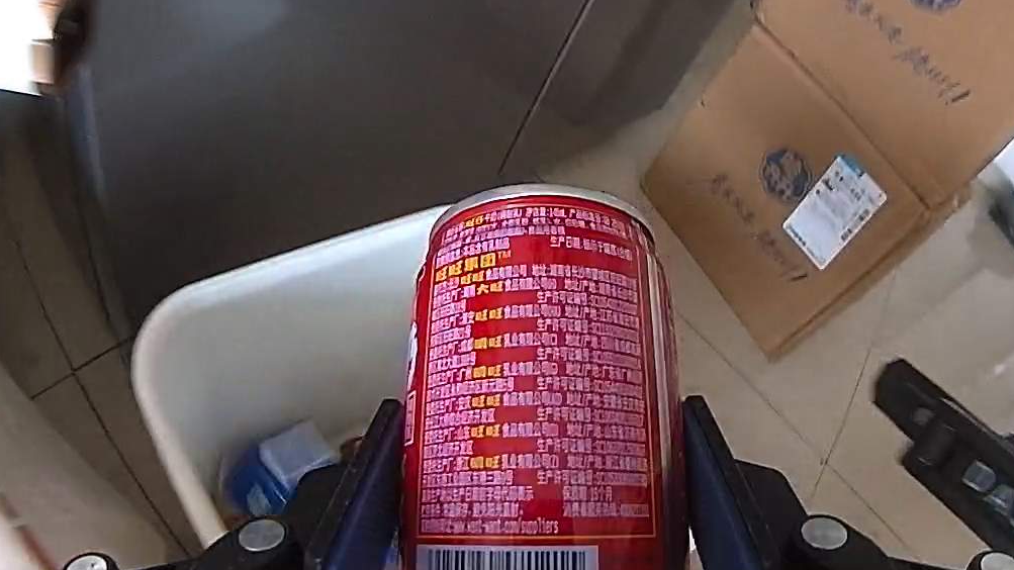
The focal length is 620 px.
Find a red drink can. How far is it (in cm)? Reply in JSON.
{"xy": [547, 453], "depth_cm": 8.7}
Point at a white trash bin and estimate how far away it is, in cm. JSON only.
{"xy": [203, 342], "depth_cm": 26.1}
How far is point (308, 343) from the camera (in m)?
0.336
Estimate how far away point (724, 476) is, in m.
0.089
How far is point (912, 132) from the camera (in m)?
0.580
